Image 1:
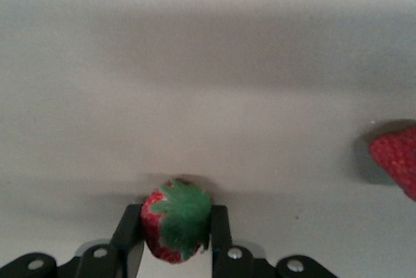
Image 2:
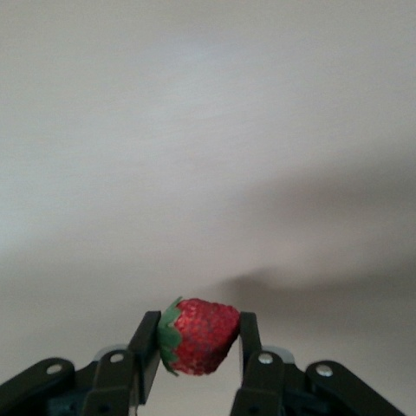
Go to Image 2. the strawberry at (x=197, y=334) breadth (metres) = 0.03
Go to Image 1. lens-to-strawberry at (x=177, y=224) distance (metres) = 0.14
